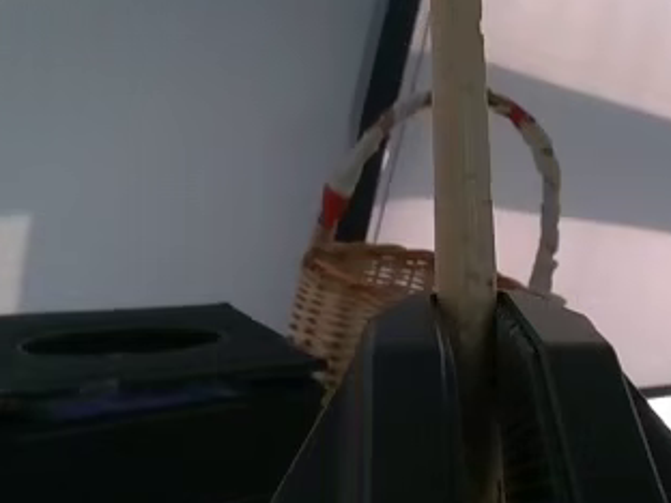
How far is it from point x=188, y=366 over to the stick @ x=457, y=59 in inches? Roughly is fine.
~15 inches.
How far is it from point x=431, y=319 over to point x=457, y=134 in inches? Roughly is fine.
~1 inch.
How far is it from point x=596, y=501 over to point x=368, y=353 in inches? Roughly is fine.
~1 inch.
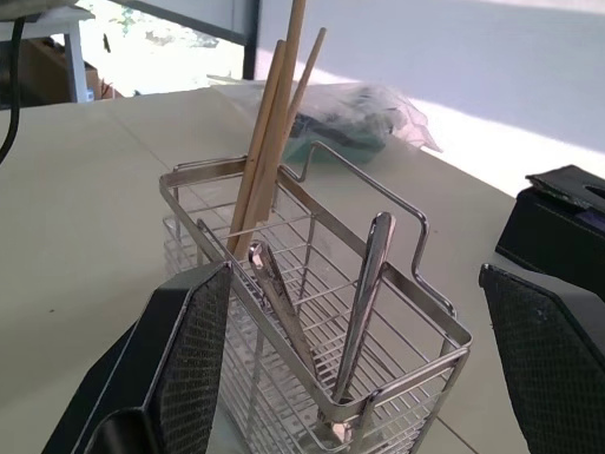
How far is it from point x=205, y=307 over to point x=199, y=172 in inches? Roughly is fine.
~9 inches.
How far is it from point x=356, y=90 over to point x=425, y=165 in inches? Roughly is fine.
~7 inches.
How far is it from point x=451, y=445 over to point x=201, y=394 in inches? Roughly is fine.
~11 inches.
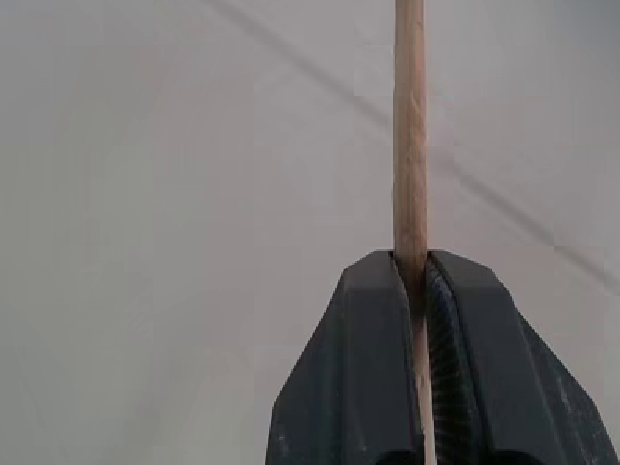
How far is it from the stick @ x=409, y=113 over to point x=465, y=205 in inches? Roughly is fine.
~5 inches.
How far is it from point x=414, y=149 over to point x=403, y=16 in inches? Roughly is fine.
~1 inch.
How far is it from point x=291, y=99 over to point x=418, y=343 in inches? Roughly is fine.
~6 inches.
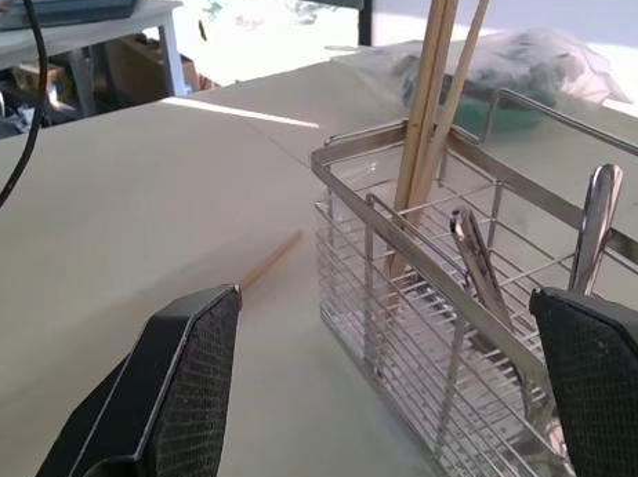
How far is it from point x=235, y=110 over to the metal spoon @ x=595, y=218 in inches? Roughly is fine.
~23 inches.
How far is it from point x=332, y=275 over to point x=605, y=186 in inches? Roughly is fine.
~7 inches.
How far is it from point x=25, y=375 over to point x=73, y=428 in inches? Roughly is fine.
~14 inches.
